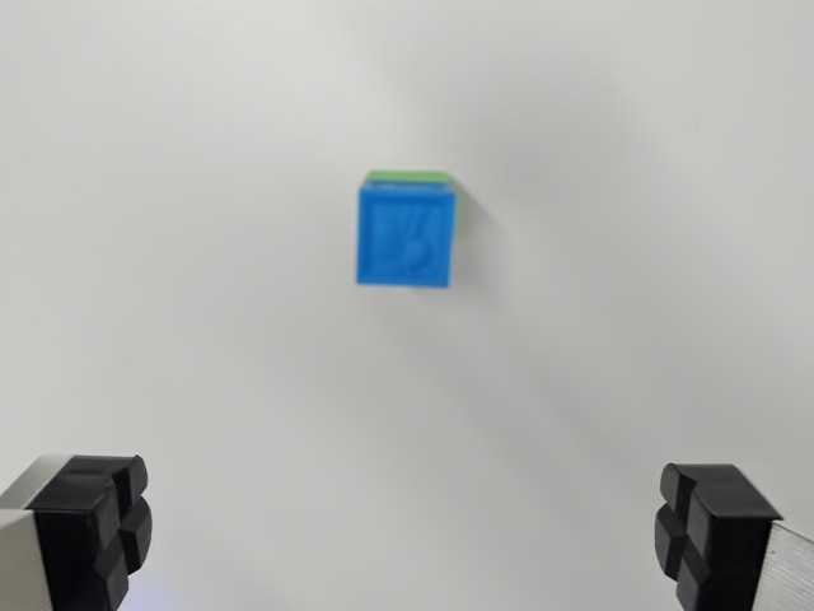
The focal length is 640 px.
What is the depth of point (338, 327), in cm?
48.2
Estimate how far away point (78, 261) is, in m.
0.47
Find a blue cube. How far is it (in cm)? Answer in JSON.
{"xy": [405, 206], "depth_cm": 35.9}
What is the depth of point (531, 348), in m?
0.49
